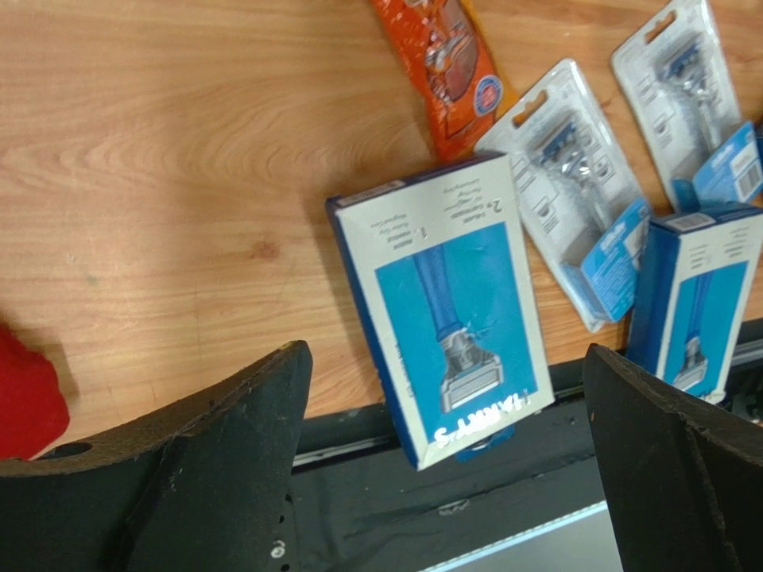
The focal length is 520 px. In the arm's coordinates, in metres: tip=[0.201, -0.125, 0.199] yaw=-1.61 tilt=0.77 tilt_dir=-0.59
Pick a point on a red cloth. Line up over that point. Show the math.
Red cloth: pixel (0, 403)
Going straight down, the gripper lands at: (310, 253)
Gap right in the picture ≈ -0.154 m
Gap up in the picture ≈ -0.058 m
Picture right, in the arm's axes = (cos(yaw), sin(yaw)) = (cos(-1.61), sin(-1.61)) = (-0.039, -0.999)
Picture up, in the arm's axes = (-sin(yaw), cos(yaw)) = (0.999, -0.039)
Move = gap right × picture right + gap up × picture up = -0.154 × (-0.039, -0.999) + (-0.058) × (0.999, -0.039) = (-0.052, 0.156) m
Target = tip + move = (0.201, -0.125) + (-0.052, 0.156) = (0.149, 0.031) m
Length of the move = √((-0.052)² + 0.156²) = 0.164 m
Lined up to begin with (within 0.02 m)? 0.164 ≥ 0.02, so no
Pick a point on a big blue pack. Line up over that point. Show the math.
Big blue pack: pixel (427, 229)
Going straight down, the gripper lands at: (310, 253)
Gap right in the picture ≈ 0.063 m
Gap up in the picture ≈ 0.016 m
Picture right, in the arm's axes = (cos(yaw), sin(yaw)) = (cos(-1.61), sin(-1.61)) = (-0.039, -0.999)
Picture up, in the arm's axes = (-sin(yaw), cos(yaw)) = (0.999, -0.039)
Move = gap right × picture right + gap up × picture up = 0.063 × (-0.039, -0.999) + 0.016 × (0.999, -0.039) = (0.014, -0.064) m
Target = tip + move = (0.201, -0.125) + (0.014, -0.064) = (0.215, -0.189) m
Length of the move = √(0.014² + (-0.064)²) = 0.066 m
Lined up to begin with (within 0.02 m)? 0.066 ≥ 0.02, so no
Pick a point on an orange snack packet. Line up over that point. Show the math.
Orange snack packet: pixel (434, 32)
Going straight down, the gripper lands at: (310, 253)
Gap right in the picture ≈ 0.067 m
Gap up in the picture ≈ 0.125 m
Picture right, in the arm's axes = (cos(yaw), sin(yaw)) = (cos(-1.61), sin(-1.61)) = (-0.039, -0.999)
Picture up, in the arm's axes = (-sin(yaw), cos(yaw)) = (0.999, -0.039)
Move = gap right × picture right + gap up × picture up = 0.067 × (-0.039, -0.999) + 0.125 × (0.999, -0.039) = (0.122, -0.072) m
Target = tip + move = (0.201, -0.125) + (0.122, -0.072) = (0.323, -0.197) m
Length of the move = √(0.122² + (-0.072)²) = 0.142 m
Lined up to begin with (within 0.02 m)? 0.142 ≥ 0.02, so no
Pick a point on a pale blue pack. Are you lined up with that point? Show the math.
Pale blue pack: pixel (702, 245)
Going straight down, the gripper lands at: (310, 253)
Gap right in the picture ≈ 0.280 m
Gap up in the picture ≈ -0.003 m
Picture right, in the arm's axes = (cos(yaw), sin(yaw)) = (cos(-1.61), sin(-1.61)) = (-0.039, -0.999)
Picture up, in the arm's axes = (-sin(yaw), cos(yaw)) = (0.999, -0.039)
Move = gap right × picture right + gap up × picture up = 0.280 × (-0.039, -0.999) + (-0.003) × (0.999, -0.039) = (-0.014, -0.280) m
Target = tip + move = (0.201, -0.125) + (-0.014, -0.280) = (0.187, -0.405) m
Length of the move = √((-0.014)² + (-0.280)²) = 0.280 m
Lined up (within 0.02 m)? 0.280 ≥ 0.02, so no
